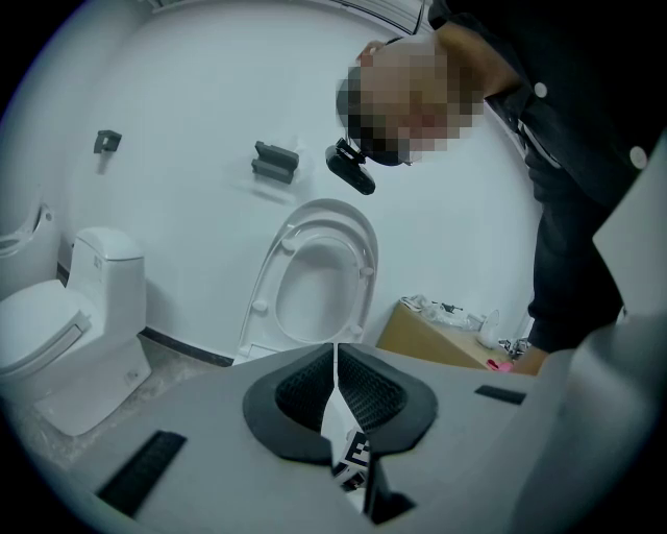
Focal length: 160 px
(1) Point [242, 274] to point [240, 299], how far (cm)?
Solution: They're about 13.6 centimeters apart.
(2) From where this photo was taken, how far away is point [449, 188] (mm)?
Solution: I'd say 805 millimeters.
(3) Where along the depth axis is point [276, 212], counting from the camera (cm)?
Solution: Its depth is about 66.7 centimeters.
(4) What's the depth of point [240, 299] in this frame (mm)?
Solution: Its depth is about 720 millimeters.
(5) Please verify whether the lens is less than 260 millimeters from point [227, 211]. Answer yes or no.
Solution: no
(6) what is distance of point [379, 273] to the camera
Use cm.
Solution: Approximately 85.3 centimeters.
